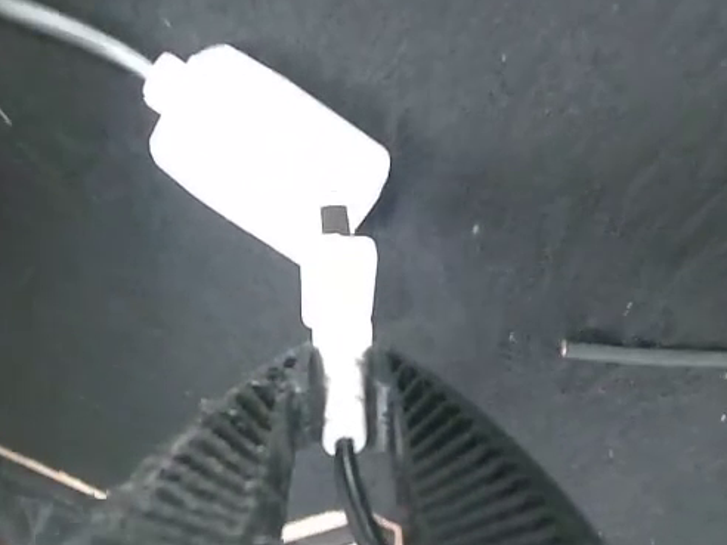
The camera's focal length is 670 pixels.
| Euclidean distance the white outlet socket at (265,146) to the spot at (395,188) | 3.6 centimeters |
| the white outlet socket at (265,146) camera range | 15.1 centimeters |
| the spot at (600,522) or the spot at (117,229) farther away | The spot at (600,522) |
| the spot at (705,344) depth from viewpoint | 18.8 centimeters |
